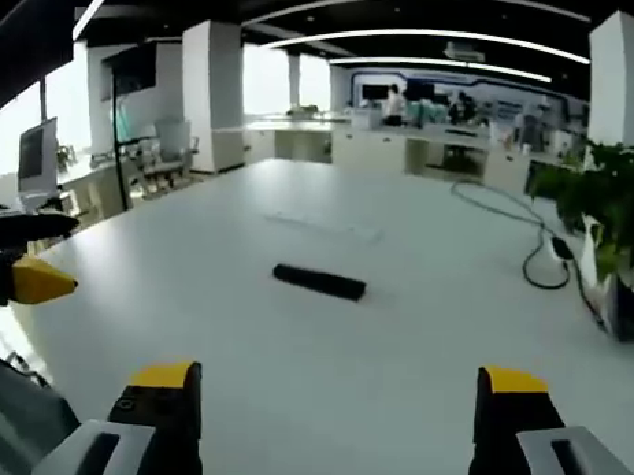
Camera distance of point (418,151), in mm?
2866 mm
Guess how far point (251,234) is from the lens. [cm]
59.6 cm
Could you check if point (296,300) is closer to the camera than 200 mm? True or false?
false
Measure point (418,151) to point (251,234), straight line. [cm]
273.4 cm
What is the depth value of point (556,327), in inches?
11.8 in
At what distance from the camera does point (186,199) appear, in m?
0.821 m
